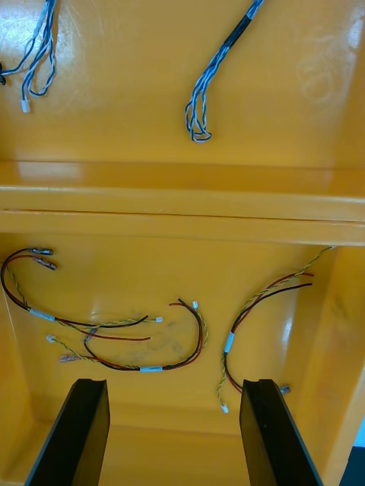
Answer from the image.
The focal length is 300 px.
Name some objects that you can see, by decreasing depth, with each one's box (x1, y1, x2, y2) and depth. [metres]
1. blue and white cable: [186, 0, 265, 143]; 0.215 m
2. blue and white cable: [0, 0, 56, 112]; 0.200 m

